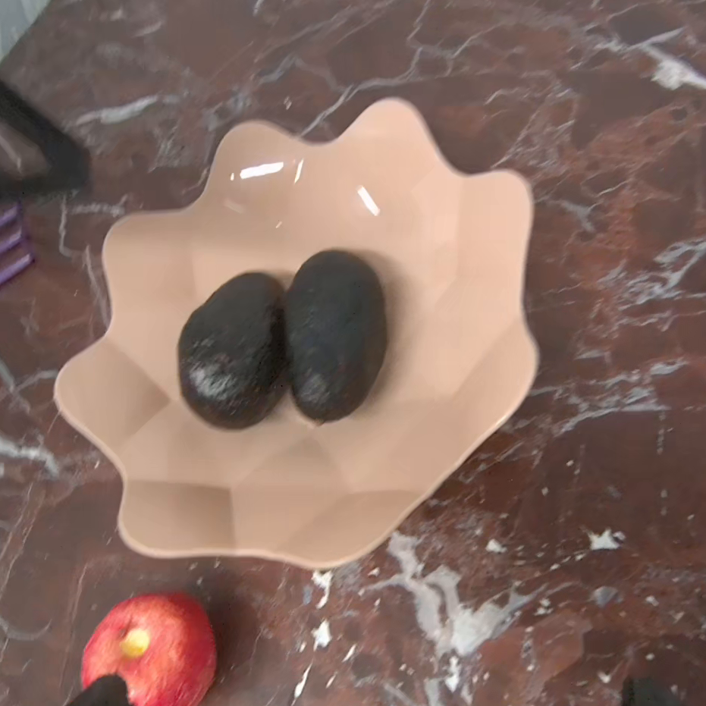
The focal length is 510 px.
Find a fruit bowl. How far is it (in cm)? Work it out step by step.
Location: (292, 490)
Endpoints: (120, 505), (465, 174)
Size in the image = sqrt((465 - 120)^2 + (505 - 174)^2) = 478 px
True size: about 23.5 cm
Distance from the camera = focal length * true size / size in the image = 510 * 23.5 / 478 = 25.1 cm
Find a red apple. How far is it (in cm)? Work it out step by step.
Location: (151, 644)
Endpoints: (110, 611), (196, 704)
Size in the image = sqrt((196 - 110)^2 + (704 - 611)^2) = 127 px
True size: about 5.5 cm
Distance from the camera = focal length * true size / size in the image = 510 * 5.5 / 127 = 22.1 cm
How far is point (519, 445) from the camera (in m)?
0.27
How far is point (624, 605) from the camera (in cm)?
23.0
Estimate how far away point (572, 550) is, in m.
0.24
